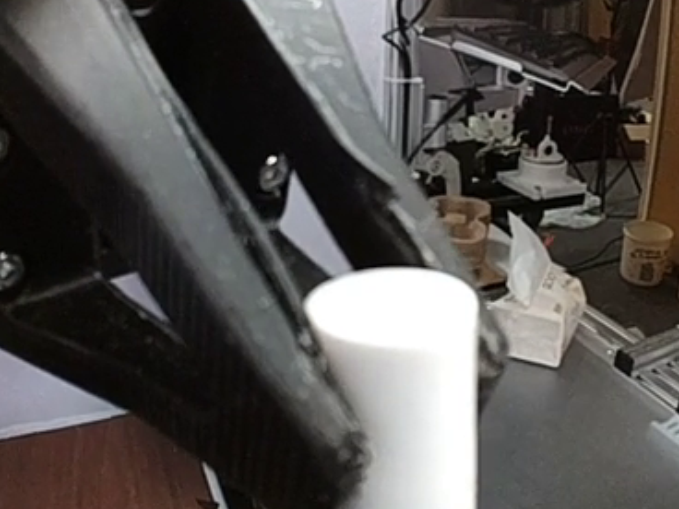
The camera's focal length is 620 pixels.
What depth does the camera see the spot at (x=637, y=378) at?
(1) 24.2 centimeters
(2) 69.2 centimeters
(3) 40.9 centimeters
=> 2
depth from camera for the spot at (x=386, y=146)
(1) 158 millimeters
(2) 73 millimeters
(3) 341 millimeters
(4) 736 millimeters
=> 2
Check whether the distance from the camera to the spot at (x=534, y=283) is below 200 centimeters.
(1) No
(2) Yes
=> 2
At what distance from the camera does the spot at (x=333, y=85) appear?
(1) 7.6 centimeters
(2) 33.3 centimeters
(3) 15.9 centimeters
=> 1
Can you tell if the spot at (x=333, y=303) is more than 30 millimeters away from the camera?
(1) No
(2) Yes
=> 2
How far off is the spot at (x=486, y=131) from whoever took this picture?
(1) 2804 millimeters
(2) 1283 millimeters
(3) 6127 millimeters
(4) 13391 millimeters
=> 2
